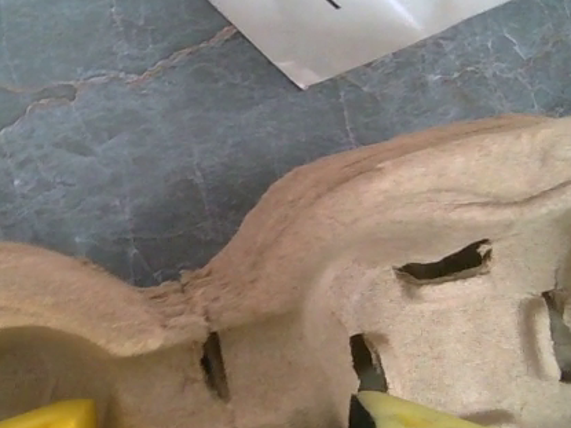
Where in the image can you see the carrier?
(339, 262)

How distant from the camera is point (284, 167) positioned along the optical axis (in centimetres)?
15.9

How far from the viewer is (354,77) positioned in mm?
169

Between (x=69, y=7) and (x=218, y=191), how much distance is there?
61mm

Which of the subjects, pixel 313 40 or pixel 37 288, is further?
pixel 313 40

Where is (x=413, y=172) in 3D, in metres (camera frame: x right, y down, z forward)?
(0.021, -0.007, 0.091)

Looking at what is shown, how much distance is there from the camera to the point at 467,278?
0.123 meters

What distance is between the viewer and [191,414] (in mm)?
80

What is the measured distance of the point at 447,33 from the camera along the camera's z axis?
185 millimetres

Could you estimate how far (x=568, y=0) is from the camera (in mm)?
210

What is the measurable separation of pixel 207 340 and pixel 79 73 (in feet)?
0.276

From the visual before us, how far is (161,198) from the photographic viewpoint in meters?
0.143

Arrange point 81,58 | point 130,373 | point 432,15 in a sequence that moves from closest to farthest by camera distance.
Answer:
point 130,373 < point 432,15 < point 81,58

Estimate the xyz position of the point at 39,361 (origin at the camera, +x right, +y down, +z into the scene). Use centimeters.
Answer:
(-4.6, 2.8, 9.6)

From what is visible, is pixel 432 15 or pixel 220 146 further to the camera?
pixel 220 146

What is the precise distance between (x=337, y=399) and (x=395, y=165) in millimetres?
40

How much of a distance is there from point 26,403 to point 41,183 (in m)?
0.055

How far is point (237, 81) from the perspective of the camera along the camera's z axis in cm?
15.2
